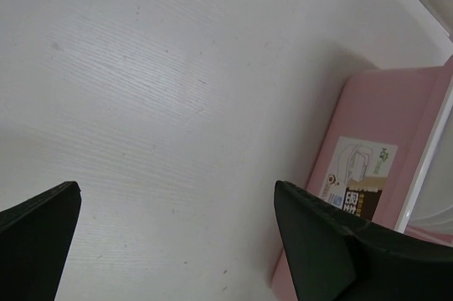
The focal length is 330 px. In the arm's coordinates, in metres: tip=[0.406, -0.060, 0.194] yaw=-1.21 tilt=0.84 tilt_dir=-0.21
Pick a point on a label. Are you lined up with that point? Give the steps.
Label: at (361, 164)
Where the gripper would land if lowered vertically: (82, 136)
Gap right in the picture ~ 0.319 m
Gap up in the picture ~ -0.054 m
Picture right, in the arm's axes = (cos(yaw), sin(yaw)) = (cos(-1.21), sin(-1.21)) = (0.353, -0.936)
Picture up, in the arm's axes = (-sin(yaw), cos(yaw)) = (0.936, 0.353)
Move = gap right * picture right + gap up * picture up = 0.319 * (0.353, -0.936) + (-0.054) * (0.936, 0.353) = (0.062, -0.318) m
New position = tip + move = (0.406, -0.060) + (0.062, -0.318) = (0.468, -0.378) m
Length of the move = sqrt(0.062**2 + (-0.318)**2) = 0.324 m
Lined up (within 0.02 m)? 0.324 >= 0.02, so no
